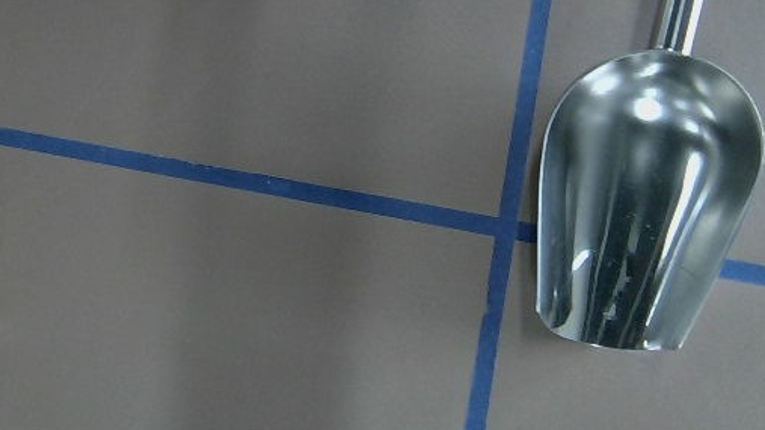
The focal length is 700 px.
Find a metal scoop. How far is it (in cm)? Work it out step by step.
Pixel: (652, 141)
Edge pixels: (587, 74), (762, 136)
Apparent size = √((762 - 587)² + (136 - 74)²) = 186 px
Physical size ≈ 8.2 cm
Depth = focal length · physical size / apparent size = 700 · 8.2 / 186 = 30.9 cm
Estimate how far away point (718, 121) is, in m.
0.318
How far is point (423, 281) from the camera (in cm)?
36.5
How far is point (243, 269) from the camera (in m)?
0.374
